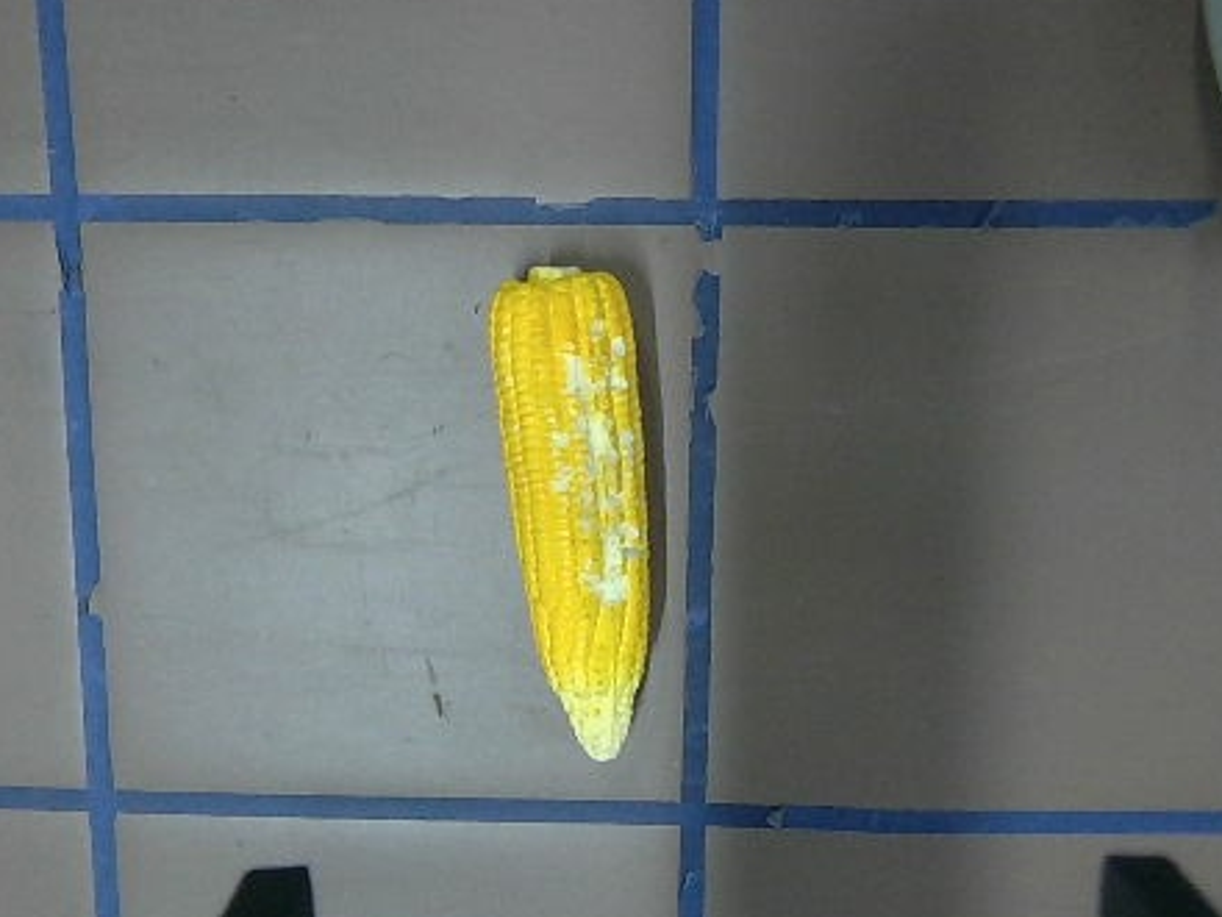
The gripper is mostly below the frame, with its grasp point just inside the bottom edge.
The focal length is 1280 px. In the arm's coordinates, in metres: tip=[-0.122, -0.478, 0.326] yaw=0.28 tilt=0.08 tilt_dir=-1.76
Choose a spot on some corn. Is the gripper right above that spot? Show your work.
Corn: pixel (562, 326)
Spot straight below the gripper: (660, 425)
Offset right in the picture ≈ -0.035 m
Offset up in the picture ≈ 0.041 m
Picture right, in the arm's axes = (cos(yaw), sin(yaw)) = (cos(0.28), sin(0.28)) = (0.961, 0.276)
Picture up, in the arm's axes = (-sin(yaw), cos(yaw)) = (-0.276, 0.961)
Move = offset right × picture right + offset up × picture up = -0.035 × (0.961, 0.276) + 0.041 × (-0.276, 0.961) = (-0.045, 0.030) m
Goal = tip + move = (-0.122, -0.478) + (-0.045, 0.030) = (-0.167, -0.448) m
Length of the move = √((-0.045)² + 0.030²) = 0.054 m
Lined up (within 0.02 m)? 0.054 ≥ 0.02, so no
